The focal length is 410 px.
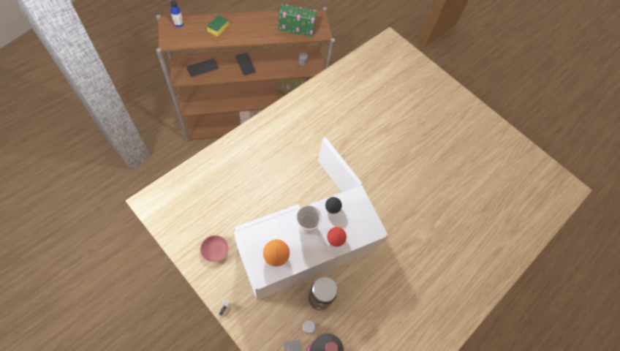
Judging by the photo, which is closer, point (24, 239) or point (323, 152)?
point (323, 152)

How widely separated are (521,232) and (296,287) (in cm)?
89.2

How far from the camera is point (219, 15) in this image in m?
1.986

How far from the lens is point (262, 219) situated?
4.392 ft

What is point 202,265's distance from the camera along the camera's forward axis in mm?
1419

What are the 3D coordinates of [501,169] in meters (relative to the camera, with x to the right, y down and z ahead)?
(0.792, -0.026, 1.707)

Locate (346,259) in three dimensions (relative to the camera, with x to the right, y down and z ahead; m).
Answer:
(0.123, 0.285, 1.402)

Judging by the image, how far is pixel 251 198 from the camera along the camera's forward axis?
5.082 ft

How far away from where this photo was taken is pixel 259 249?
129.1cm

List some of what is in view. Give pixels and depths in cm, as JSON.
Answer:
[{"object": "ball", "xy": [333, 205], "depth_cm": 132.3}, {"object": "bowl", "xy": [213, 248], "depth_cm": 144.7}, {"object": "jar", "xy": [322, 293], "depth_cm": 126.9}, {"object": "cup", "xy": [308, 219], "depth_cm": 134.8}]

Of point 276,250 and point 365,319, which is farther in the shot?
point 365,319

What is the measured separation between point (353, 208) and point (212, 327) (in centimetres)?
119.0

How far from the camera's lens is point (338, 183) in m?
1.571

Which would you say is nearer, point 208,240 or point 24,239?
point 208,240

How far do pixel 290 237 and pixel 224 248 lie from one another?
0.278m

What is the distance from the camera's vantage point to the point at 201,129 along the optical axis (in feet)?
8.662

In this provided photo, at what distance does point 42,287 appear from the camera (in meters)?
2.138

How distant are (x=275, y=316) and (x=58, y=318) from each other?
4.516ft
